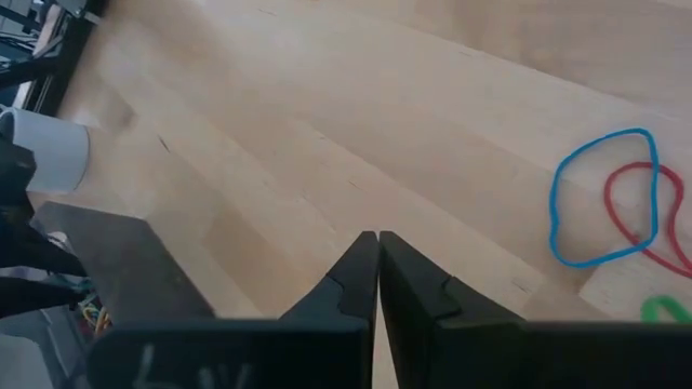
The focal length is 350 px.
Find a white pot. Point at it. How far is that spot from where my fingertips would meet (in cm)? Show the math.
Where the fingertips would meet: pixel (379, 254), depth ≈ 10.9 cm
White pot: pixel (56, 138), depth ≈ 42.5 cm
Forward = object depth − fingertip depth = 42.5 − 10.9 = 31.6 cm
Right of the fingertips ≈ -36.3 cm
Down from the fingertips ≈ -8.6 cm
Total distance = √(forward² + right² + down²) = √(31.6² + (-36.3)² + (-8.6)²) = 48.9 cm
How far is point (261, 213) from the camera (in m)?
0.282
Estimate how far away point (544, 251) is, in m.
0.177
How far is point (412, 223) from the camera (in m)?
0.215
